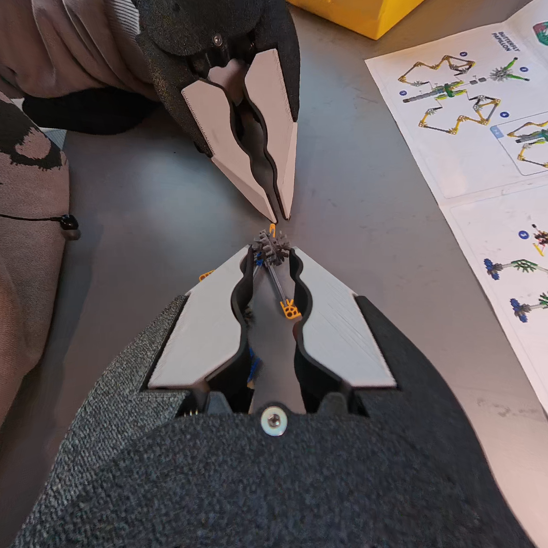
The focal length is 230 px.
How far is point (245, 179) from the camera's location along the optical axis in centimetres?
16.2

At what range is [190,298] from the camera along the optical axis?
9.4 centimetres

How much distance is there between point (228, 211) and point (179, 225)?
47 mm

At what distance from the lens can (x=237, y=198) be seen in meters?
0.211

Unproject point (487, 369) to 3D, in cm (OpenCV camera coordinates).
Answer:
(13.6, 6.1, 14.7)

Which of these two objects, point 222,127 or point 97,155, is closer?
point 222,127

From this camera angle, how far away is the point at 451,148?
20.0cm

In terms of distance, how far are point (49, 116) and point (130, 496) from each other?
39.2cm

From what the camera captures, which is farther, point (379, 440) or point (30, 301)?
point (30, 301)

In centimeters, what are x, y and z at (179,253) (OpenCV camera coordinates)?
(-8.3, -1.8, 20.1)

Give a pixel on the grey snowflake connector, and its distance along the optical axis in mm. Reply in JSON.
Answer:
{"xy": [271, 243], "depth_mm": 135}

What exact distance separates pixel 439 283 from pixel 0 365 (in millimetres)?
305

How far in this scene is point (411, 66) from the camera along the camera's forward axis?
0.772ft

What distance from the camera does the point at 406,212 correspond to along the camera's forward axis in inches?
7.37

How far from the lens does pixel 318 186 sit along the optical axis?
0.205 meters

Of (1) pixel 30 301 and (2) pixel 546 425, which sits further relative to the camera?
(1) pixel 30 301

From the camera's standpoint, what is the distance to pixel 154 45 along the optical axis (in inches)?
5.32

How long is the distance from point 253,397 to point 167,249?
0.461ft
